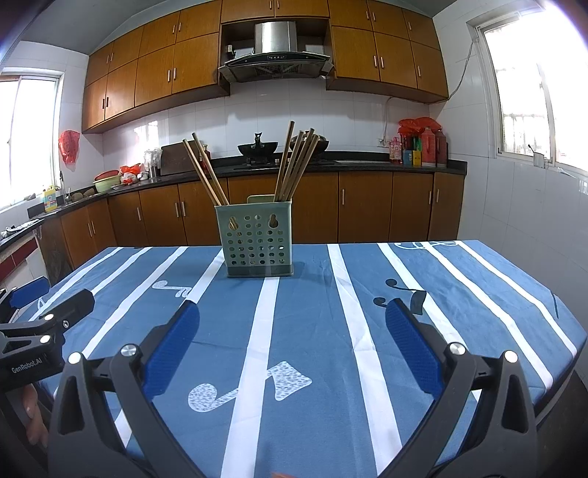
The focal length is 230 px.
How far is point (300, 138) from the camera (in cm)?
30.9
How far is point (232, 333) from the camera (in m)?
0.283
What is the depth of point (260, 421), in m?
0.163
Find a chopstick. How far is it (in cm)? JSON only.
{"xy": [282, 170], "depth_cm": 34.6}
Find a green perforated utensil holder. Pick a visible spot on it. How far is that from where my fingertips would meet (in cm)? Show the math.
Where the fingertips would meet: pixel (294, 302), depth ≈ 12.9 cm
Green perforated utensil holder: pixel (256, 229), depth ≈ 39.1 cm
Ahead = object depth - fingertip depth = 39.1 - 12.9 = 26.2 cm
Right of the fingertips ≈ -6.5 cm
Down from the fingertips ≈ -5.4 cm
Straight-line distance = sqrt(ahead^2 + right^2 + down^2) = sqrt(26.2^2 + (-6.5)^2 + (-5.4)^2) = 27.5 cm
